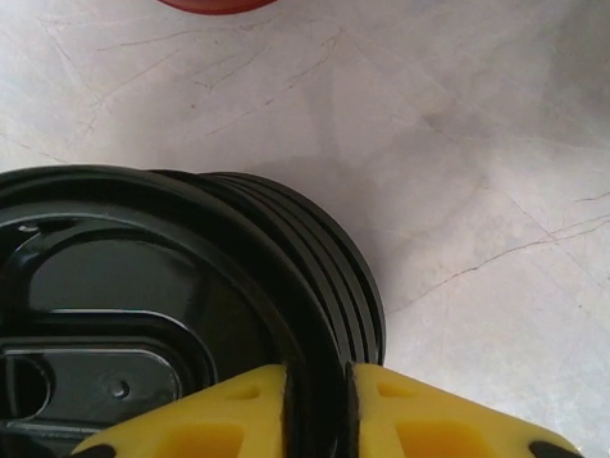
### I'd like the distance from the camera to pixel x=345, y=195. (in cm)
15 centimeters

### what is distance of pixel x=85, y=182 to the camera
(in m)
0.08 meters

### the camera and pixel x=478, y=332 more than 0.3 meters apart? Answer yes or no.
No

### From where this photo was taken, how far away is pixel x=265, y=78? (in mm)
153 millimeters

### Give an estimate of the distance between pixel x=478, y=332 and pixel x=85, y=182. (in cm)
12 centimeters

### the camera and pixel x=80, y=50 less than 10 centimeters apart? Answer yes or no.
No

